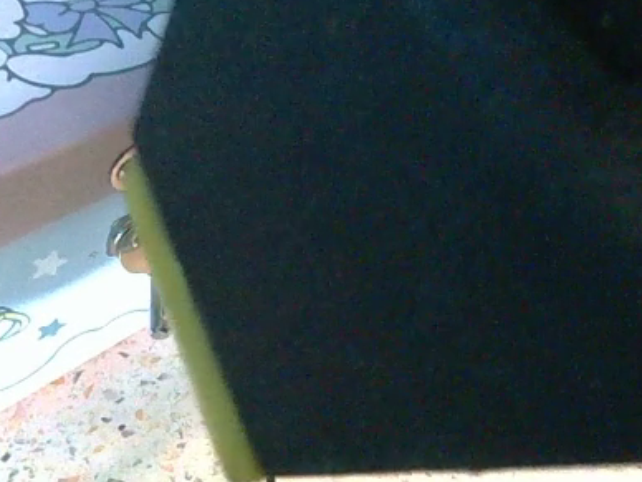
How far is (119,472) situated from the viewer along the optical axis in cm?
13.7

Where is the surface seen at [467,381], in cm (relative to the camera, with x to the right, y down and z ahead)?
(0.8, 0.8, 3.6)

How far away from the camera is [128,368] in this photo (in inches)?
6.00

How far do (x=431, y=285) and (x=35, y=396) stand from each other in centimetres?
13.3

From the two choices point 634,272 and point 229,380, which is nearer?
point 634,272

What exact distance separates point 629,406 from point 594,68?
1.9 cm

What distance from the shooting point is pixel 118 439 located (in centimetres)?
14.1

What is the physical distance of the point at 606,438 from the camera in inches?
1.22

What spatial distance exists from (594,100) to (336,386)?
23 millimetres

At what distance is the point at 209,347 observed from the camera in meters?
0.05

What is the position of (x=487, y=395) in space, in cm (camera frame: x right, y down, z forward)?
(0.9, 0.8, 3.5)

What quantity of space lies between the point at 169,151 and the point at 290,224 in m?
0.02

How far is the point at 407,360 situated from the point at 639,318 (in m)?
0.01

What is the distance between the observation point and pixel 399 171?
1.55 inches

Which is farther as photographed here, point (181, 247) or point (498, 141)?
point (181, 247)

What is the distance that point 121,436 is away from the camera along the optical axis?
5.60 inches

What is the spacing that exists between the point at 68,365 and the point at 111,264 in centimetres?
3.6

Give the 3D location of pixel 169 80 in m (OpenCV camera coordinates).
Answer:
(-0.014, -0.015, 0.059)

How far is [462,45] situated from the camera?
0.04 meters

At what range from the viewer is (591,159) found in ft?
0.11
